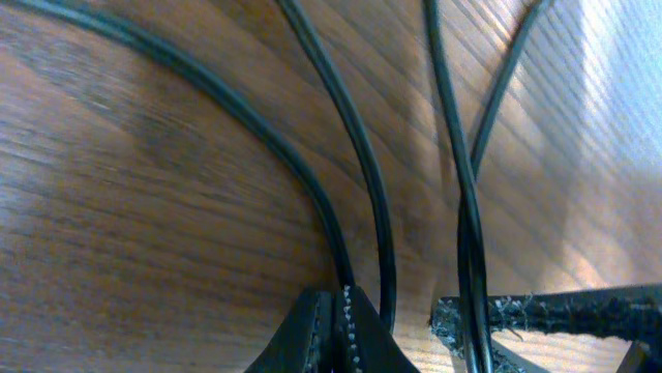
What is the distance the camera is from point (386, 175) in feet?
0.347

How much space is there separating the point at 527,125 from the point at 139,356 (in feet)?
0.518

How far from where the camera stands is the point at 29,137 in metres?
0.061

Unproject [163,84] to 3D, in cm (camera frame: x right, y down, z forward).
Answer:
(-3.6, -2.2, 7.1)

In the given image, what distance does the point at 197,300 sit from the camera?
0.265 ft

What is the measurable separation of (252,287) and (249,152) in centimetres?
3.5

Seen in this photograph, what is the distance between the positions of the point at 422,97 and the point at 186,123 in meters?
0.073

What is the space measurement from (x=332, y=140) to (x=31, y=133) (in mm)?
64

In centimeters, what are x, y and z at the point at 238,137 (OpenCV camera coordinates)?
(-2.3, -1.2, 8.1)

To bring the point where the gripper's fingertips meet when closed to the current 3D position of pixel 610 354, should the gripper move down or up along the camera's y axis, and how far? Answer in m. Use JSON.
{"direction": "down", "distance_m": 0.083}

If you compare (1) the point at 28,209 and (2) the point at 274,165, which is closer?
(1) the point at 28,209

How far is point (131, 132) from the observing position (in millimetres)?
69

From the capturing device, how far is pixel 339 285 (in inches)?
3.99

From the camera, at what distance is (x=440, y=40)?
4.30 inches

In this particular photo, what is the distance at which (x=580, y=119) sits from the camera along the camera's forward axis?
16.7 cm

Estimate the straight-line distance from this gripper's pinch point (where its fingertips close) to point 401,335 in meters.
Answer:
0.040

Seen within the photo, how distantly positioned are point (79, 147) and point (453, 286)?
0.414 feet

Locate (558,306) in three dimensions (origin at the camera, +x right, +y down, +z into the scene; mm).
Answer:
(72, 38, 107)

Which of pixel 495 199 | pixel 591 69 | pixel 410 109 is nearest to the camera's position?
pixel 410 109

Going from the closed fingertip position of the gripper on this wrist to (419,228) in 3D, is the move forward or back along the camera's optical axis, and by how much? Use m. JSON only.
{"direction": "forward", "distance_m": 0.022}

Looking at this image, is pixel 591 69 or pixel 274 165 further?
pixel 591 69

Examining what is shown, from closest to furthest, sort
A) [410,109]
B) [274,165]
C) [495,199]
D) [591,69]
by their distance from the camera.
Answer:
[274,165] → [410,109] → [495,199] → [591,69]

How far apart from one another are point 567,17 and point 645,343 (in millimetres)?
132

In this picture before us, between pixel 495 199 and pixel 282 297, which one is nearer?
pixel 282 297

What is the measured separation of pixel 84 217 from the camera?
0.220 ft

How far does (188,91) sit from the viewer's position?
0.242ft

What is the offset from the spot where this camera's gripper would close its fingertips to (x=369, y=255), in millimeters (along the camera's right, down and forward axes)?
(12, -12, 12)
